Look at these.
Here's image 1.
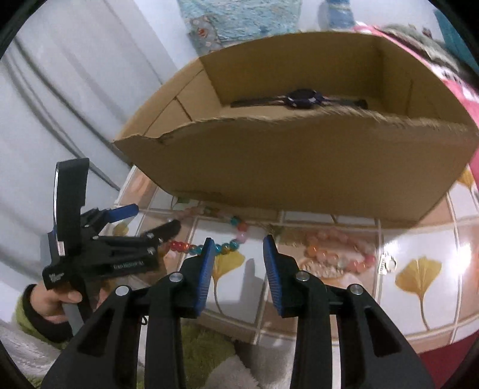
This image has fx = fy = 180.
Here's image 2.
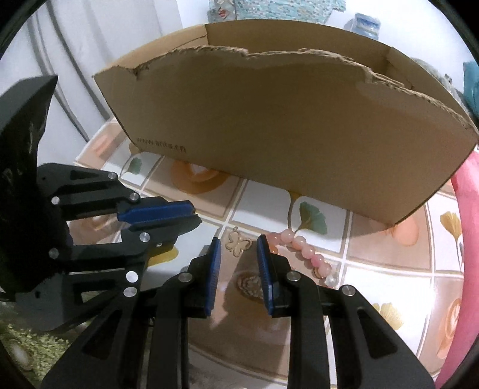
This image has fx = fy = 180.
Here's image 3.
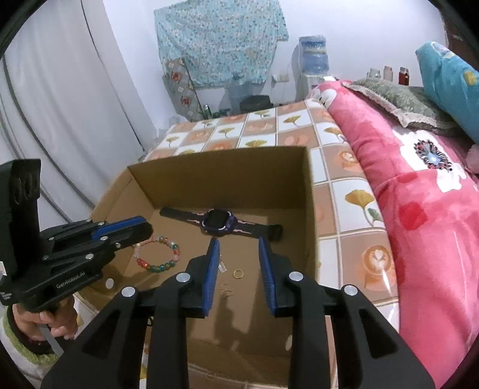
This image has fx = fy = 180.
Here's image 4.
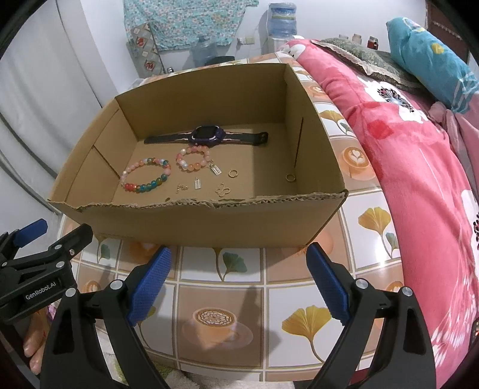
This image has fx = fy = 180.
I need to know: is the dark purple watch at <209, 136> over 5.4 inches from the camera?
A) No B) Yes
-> B)
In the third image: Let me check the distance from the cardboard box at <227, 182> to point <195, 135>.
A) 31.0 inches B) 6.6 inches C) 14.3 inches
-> C)
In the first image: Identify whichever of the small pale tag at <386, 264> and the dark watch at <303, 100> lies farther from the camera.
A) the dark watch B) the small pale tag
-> A)
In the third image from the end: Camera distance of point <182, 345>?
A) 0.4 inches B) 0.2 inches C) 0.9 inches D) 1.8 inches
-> D)
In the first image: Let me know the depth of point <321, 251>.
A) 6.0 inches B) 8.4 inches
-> A)
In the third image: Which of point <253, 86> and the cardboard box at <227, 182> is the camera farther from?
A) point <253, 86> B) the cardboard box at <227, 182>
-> A)
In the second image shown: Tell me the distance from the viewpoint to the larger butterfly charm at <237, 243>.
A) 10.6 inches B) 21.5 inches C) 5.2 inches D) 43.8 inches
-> C)
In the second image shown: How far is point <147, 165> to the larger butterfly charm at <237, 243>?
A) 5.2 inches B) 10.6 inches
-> A)
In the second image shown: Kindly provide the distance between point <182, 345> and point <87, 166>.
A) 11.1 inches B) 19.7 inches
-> A)
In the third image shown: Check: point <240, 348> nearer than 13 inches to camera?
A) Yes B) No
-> A)
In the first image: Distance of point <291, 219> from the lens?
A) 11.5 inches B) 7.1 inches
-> B)
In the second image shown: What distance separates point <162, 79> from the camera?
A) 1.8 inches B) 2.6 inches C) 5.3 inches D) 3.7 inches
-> D)
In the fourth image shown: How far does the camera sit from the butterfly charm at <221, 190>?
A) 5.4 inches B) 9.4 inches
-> B)
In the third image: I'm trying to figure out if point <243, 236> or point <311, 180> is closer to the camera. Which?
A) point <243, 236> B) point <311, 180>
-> B)
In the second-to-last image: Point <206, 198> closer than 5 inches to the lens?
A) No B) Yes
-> A)
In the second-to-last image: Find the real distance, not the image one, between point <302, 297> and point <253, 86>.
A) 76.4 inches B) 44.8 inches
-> A)
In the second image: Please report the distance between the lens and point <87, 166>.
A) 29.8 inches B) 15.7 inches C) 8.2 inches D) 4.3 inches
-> C)
